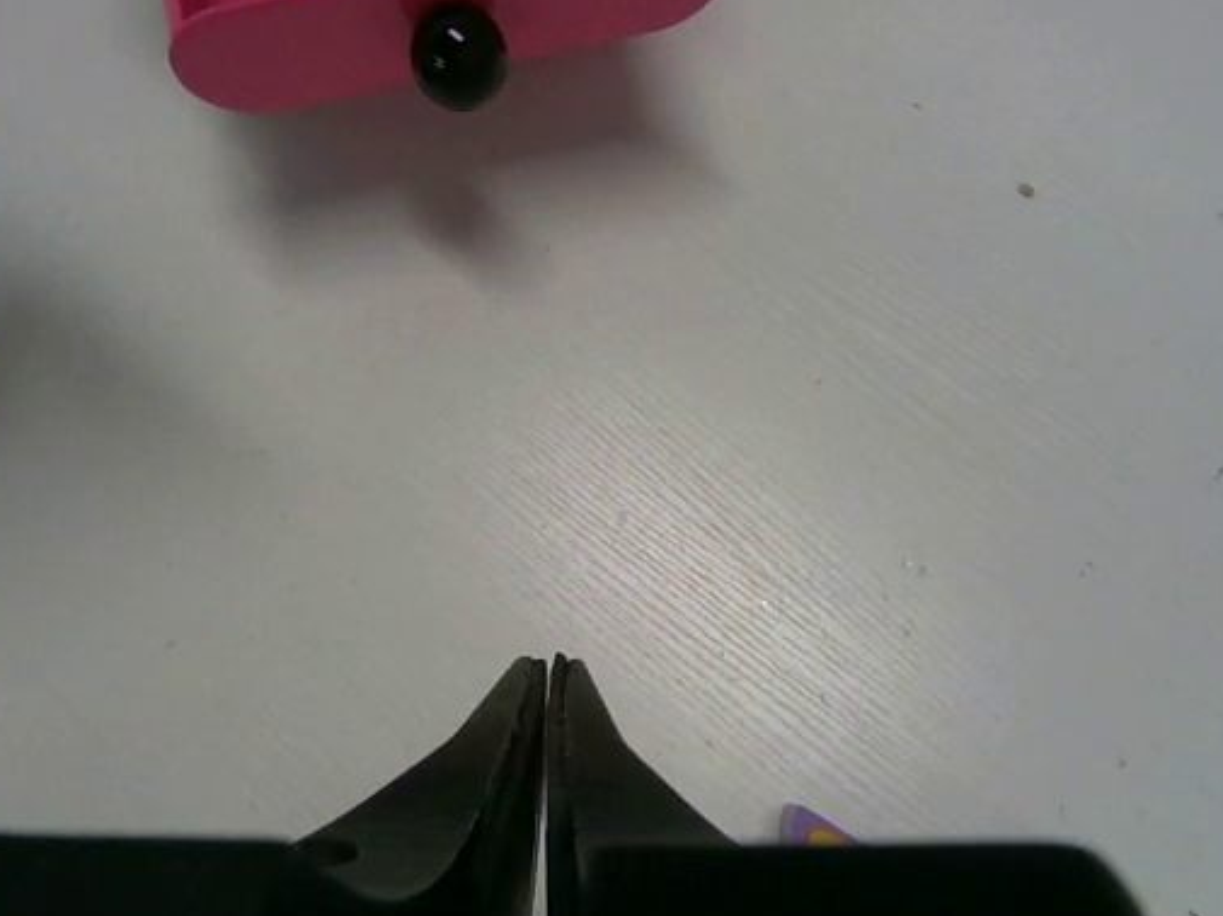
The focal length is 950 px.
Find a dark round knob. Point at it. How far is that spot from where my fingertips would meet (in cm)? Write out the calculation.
Where the fingertips would meet: at (548, 682), depth ≈ 14.9 cm
Dark round knob: at (456, 47), depth ≈ 28.6 cm
Forward = object depth − fingertip depth = 28.6 − 14.9 = 13.7 cm
Right of the fingertips ≈ -3.4 cm
Down from the fingertips ≈ -17.8 cm
Distance = √(forward² + right² + down²) = √(13.7² + (-3.4)² + (-17.8)²) = 22.7 cm
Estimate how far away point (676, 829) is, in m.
0.084
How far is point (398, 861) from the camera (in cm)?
7.4
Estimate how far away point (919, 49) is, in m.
0.380
